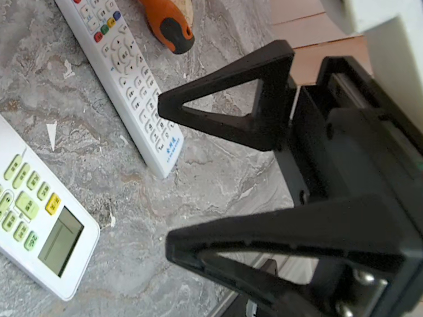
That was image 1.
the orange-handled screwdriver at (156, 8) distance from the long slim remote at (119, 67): 9 centimeters.
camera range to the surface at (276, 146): 26 centimeters.
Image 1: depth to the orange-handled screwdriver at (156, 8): 34 centimeters.
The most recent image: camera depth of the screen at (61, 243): 24 centimeters.
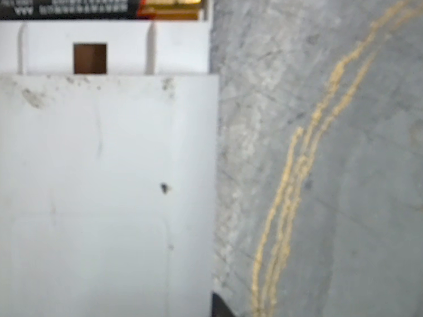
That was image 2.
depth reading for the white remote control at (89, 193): 7 centimeters.
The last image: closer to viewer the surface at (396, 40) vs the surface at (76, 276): The surface at (76, 276).
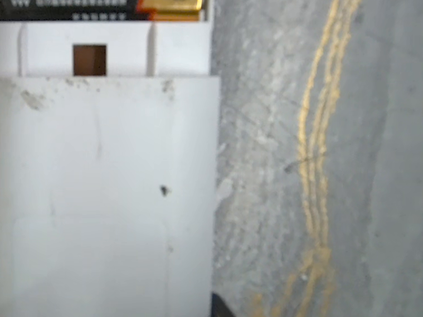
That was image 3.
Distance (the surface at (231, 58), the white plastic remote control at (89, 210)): 5 centimeters.
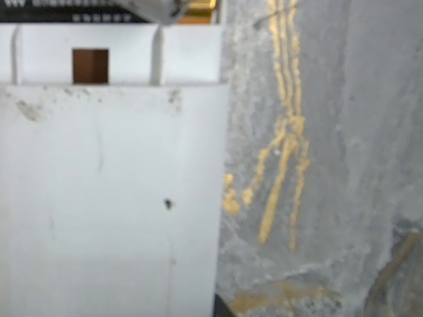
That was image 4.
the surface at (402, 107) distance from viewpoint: 11 centimeters.
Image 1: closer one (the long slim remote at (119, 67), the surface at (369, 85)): The surface at (369, 85).
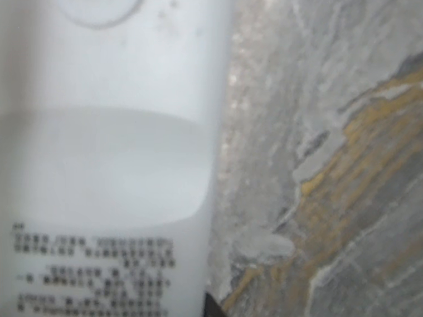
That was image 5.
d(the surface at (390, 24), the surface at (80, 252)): 8 centimeters.
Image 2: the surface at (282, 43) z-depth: 10 centimeters.
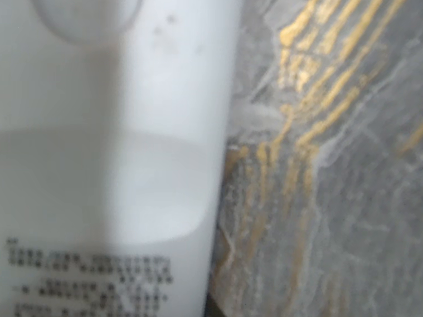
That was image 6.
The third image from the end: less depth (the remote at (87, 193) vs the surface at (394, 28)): The remote at (87, 193).
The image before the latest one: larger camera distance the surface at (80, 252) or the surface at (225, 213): The surface at (225, 213).
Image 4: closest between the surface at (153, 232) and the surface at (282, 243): The surface at (153, 232).
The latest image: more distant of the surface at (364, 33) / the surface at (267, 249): The surface at (267, 249).
